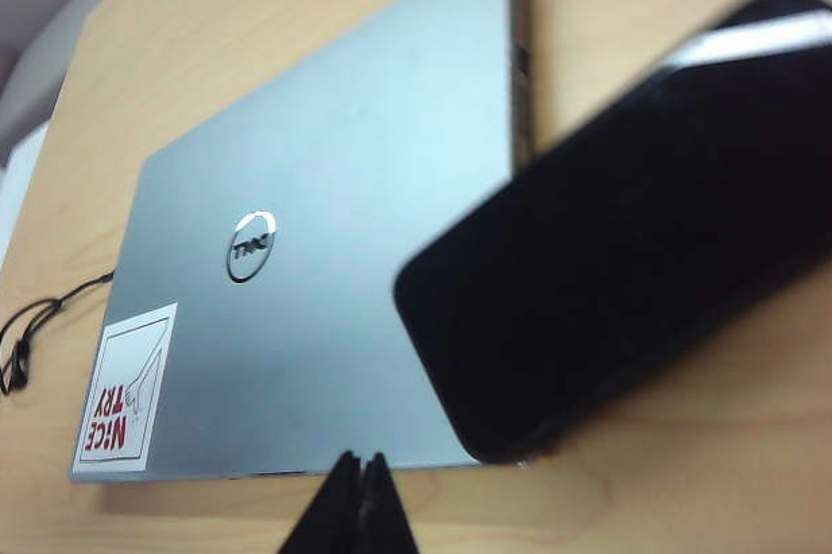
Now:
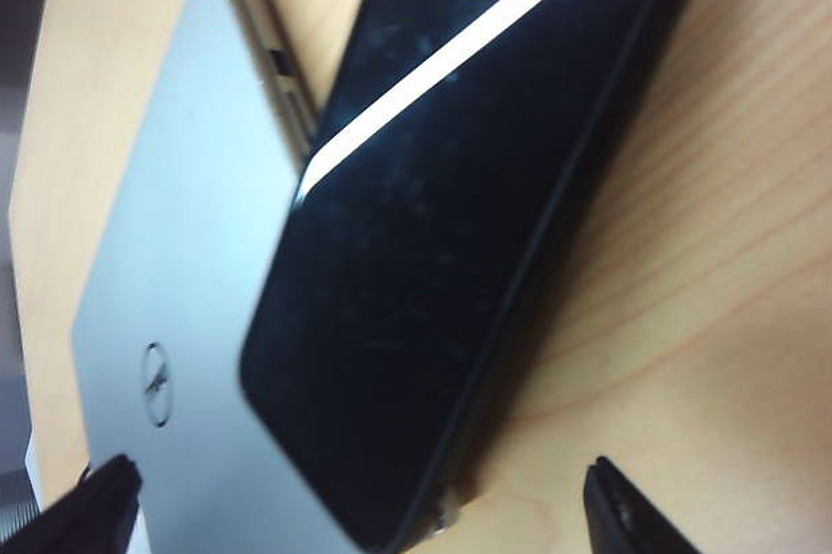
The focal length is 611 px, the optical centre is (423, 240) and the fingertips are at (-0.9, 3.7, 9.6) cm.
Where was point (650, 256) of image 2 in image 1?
[797, 349]
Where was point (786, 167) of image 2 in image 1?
out of view
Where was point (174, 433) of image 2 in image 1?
[255, 292]
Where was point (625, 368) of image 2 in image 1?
[735, 416]
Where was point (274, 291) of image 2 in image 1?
[461, 234]
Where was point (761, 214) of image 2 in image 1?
out of view
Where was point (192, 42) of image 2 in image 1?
out of view
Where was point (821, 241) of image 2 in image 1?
out of view
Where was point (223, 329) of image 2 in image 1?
[361, 235]
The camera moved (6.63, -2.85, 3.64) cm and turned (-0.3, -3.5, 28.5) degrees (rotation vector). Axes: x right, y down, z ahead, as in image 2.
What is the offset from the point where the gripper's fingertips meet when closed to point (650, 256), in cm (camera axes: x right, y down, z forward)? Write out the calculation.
Match in image 1: (797, 349)
Lens distortion: small
Without the rotation = (797, 349) rotated by (0.3, 3.5, -28.5) degrees = (855, 141)
Disparity in x = 855 − 650 = 205 px
Pixels from centre = 855 − 423 = 432 px
Depth = (focal length × move right − pixels from centre × move ahead) ÷ disparity = (611 × 6.63 − 432 × 3.64) ÷ 205 = (4050.93 − 1572.48) ÷ 205 = 2478.45 ÷ 205 = 12.1 cm
Right of the camera = (x − centre x) × depth ÷ focal length = (650 − 423) × 12.1 ÷ 611 = 4.5 cm
Down from the camera = (y − centre y) × depth ÷ focal length = (256 − 240) × 12.1 ÷ 611 = 0.3 cm
Offset = (right, down, depth) − fingertips = (4.5, 0.3, 12.1) − (-0.9, 3.7, 9.6) = (5.4, -3.4, 2.5) cm
Between the fingers? no
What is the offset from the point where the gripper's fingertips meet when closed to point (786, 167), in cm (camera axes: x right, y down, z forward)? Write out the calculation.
Match in image 1: out of view, so can't triangulate
Estimated depth ≈ 10.5 cm
Right of the camera = (x − centre x) × depth ÷ focal length = (786 − 423) × 10.5 ÷ 611 = 6.2 cm
Down from the camera = (y − centre y) × depth ÷ focal length = (167 − 240) × 10.5 ÷ 611 = -1.3 cm
Offset = (right, down, depth) − fingertips = (6.2, -1.3, 10.5) − (-0.9, 3.7, 9.6) = (7.1, -5.0, 0.9) cm
Between the fingers? no
